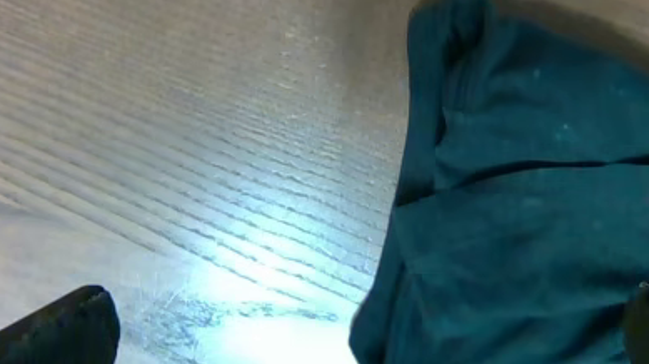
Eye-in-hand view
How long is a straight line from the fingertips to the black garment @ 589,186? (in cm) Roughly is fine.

18 cm

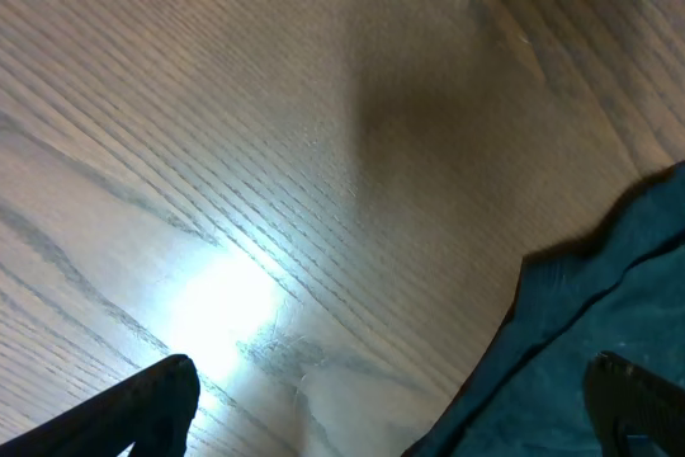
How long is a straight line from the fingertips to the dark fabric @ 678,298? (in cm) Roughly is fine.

24 cm

